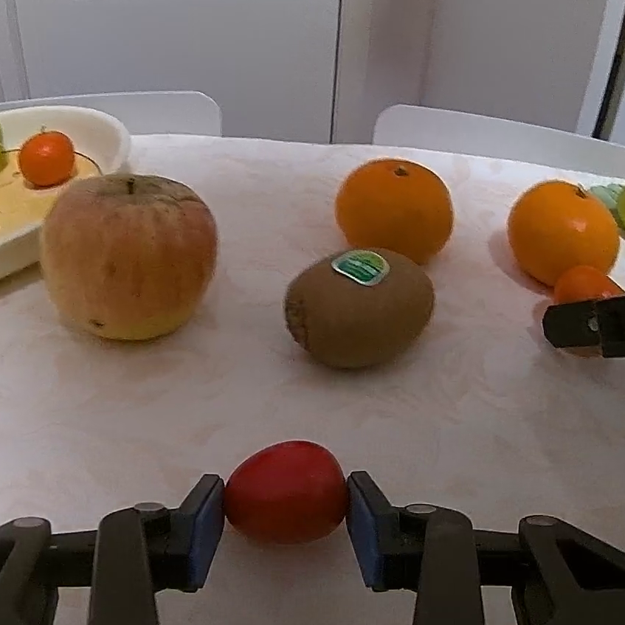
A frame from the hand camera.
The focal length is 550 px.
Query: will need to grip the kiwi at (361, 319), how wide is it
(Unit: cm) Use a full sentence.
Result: Width-wise, the kiwi at (361, 319) comes in at 5.9 centimetres.
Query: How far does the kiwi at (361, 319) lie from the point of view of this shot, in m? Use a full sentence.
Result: From the lens, the kiwi at (361, 319) is about 0.194 metres away.
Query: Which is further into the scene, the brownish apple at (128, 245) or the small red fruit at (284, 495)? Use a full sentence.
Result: Comparing the brownish apple at (128, 245) with the small red fruit at (284, 495), the object at greater depth is the brownish apple.
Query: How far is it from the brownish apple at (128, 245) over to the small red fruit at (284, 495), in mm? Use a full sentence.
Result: The brownish apple at (128, 245) and the small red fruit at (284, 495) are 101 millimetres apart.
